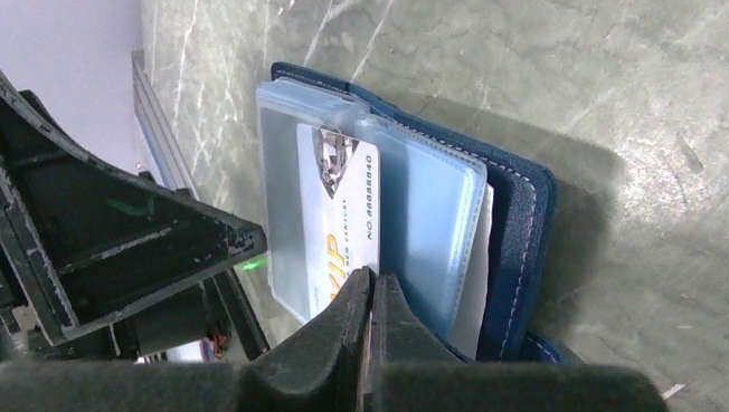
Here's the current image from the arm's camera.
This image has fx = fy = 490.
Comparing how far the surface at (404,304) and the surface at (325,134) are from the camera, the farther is the surface at (325,134).
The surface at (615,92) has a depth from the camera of 9.5 centimetres.
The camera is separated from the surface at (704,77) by 8.1 centimetres.
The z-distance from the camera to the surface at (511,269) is 11.5 centimetres.
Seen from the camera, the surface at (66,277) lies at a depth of 18.0 centimetres.
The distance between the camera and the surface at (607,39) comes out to 9.5 centimetres.
